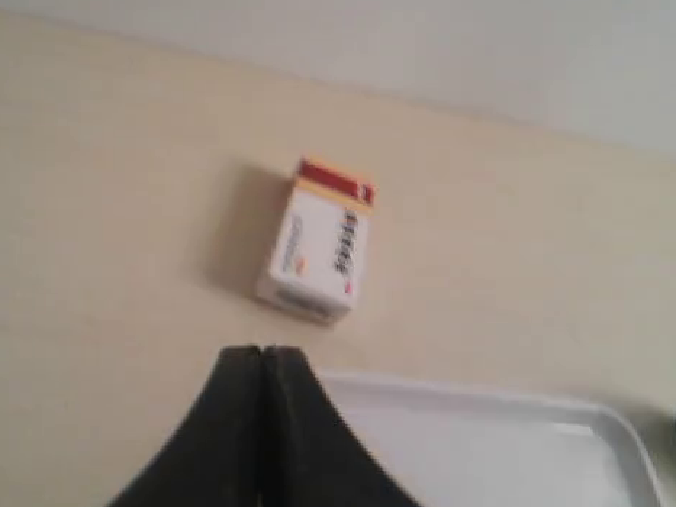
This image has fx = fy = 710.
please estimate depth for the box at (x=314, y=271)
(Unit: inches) 18.1 in
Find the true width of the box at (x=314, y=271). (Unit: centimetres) 6.1 cm
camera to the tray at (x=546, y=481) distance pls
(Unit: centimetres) 44.3 cm
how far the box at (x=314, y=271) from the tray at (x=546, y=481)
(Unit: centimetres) 19.1 cm
